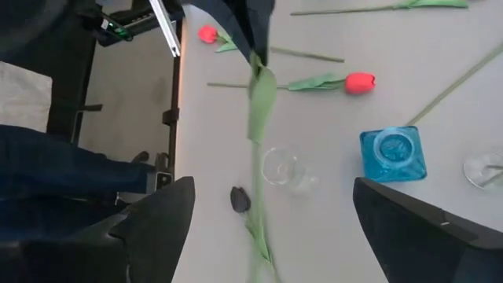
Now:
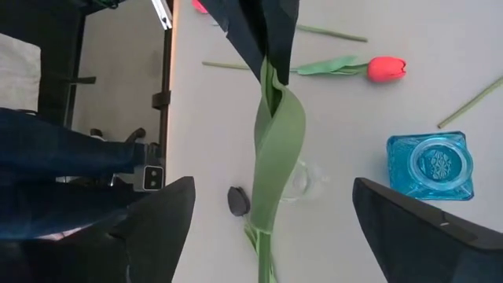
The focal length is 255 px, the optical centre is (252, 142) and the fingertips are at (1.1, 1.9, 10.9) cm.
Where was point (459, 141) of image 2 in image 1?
[409, 130]
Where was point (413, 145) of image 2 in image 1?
[375, 135]
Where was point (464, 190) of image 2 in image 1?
[418, 169]
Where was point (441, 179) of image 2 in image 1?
[397, 160]
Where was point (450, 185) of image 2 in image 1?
[405, 163]
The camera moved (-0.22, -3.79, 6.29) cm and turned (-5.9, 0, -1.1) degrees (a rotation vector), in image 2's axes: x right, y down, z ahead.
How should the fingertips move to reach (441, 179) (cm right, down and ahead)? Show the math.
In image 1: (397, 160)
Lens distortion: small
With the camera's turn undone = (397, 160) rotated by (5.9, 0, 1.1) degrees = (397, 136)
Parallax in x = 397 − 441 = -44 px
Pixels from centre = 397 − 252 = 145 px
Depth = (focal length × move right − pixels from centre × move ahead) ÷ parallax = (255 × (-0.22) − 145 × 6.29) ÷ (-44) = (-56.1 − 912.05) ÷ (-44) = -968.15 ÷ (-44) = 22.0 cm
Right of the camera ≈ 16.5 cm
Down from the camera ≈ 3.2 cm
From the fingertips = (right, down, depth) − fingertips = (16.5, 3.2, 22.0) − (1.1, 1.9, 10.9) = (15.4, 1.3, 11.1) cm
Between the fingers? no
